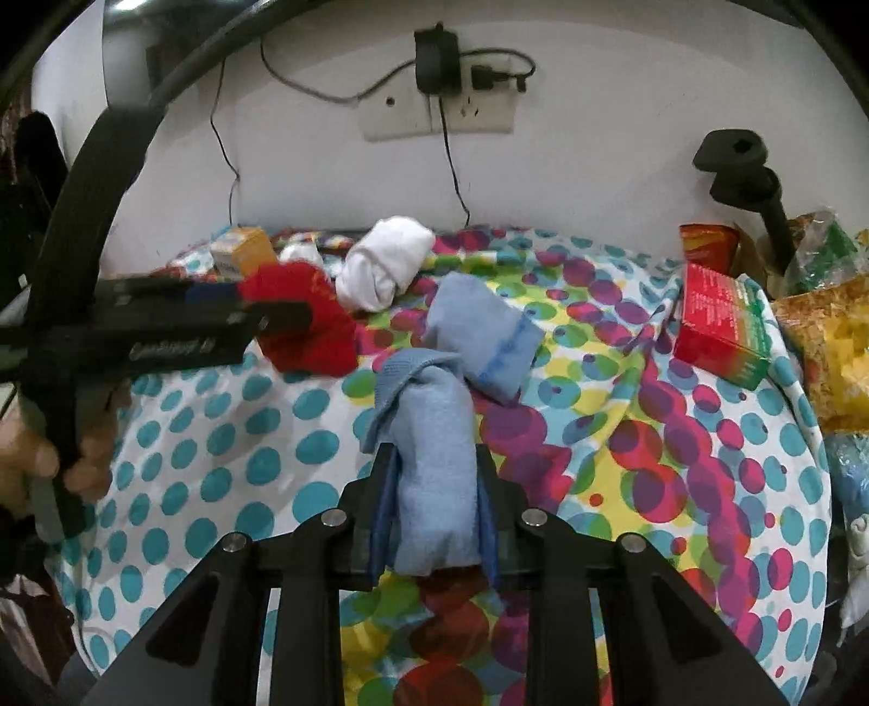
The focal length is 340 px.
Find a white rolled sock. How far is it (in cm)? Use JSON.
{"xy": [386, 264], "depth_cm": 23.6}
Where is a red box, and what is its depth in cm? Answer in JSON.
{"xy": [717, 321], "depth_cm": 16.4}
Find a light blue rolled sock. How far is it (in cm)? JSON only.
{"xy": [429, 435], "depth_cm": 10.8}
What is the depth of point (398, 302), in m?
0.26
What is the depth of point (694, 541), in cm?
10.3
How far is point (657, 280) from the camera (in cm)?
25.0
